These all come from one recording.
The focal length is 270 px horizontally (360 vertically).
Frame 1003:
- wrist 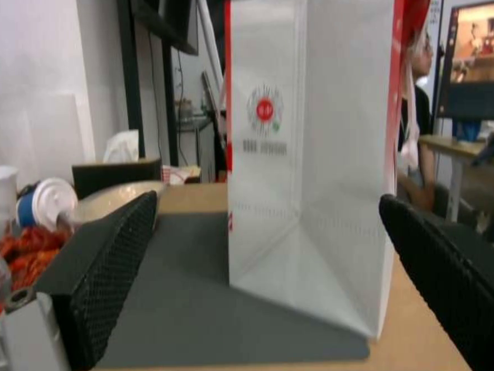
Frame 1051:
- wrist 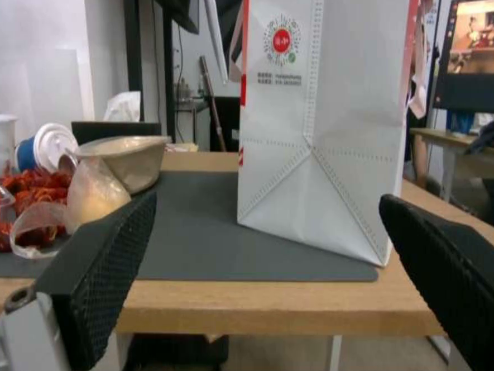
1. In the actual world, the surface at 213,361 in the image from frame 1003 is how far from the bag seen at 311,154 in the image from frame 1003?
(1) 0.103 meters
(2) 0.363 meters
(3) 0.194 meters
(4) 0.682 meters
3
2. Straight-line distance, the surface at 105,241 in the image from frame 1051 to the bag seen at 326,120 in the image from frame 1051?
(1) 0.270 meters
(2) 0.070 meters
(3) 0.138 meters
1
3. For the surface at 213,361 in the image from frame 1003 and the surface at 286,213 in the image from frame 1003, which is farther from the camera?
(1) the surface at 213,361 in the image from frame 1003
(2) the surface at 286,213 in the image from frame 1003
2
